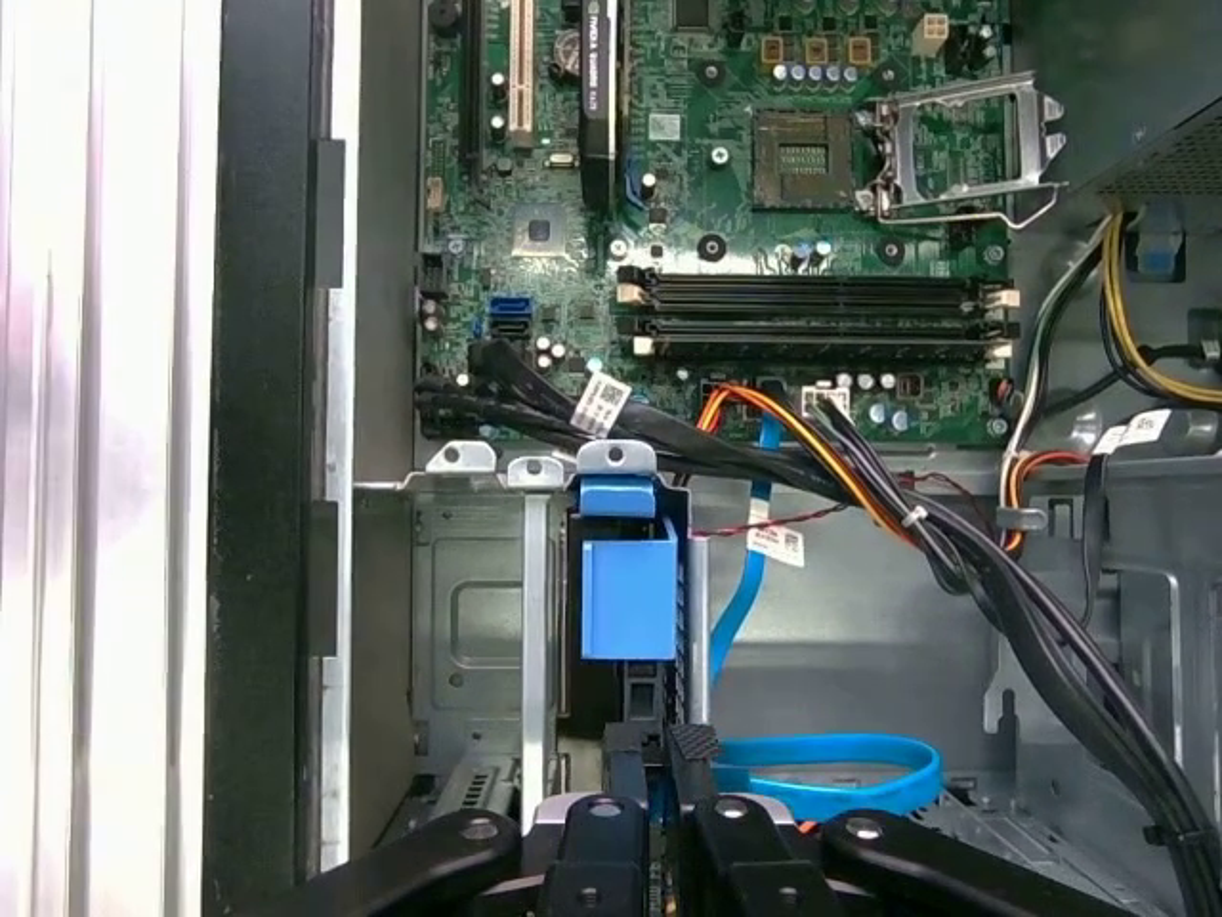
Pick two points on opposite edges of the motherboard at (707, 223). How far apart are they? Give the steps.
Physical size ≈ 23.9 cm
Endpoints: (424, 223), (1003, 223)
Apparent size = 1003 - 424 = 579 px
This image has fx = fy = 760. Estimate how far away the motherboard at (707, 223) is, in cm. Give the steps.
Depth = focal length · physical size / apparent size = 760 · 23.9 / 579 = 31.4 cm
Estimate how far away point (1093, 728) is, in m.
0.201
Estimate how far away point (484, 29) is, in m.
0.309
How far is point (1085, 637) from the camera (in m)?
0.226
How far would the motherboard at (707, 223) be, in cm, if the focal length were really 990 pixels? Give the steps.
Depth = focal length · physical size / apparent size = 990 · 23.9 / 579 = 40.9 cm
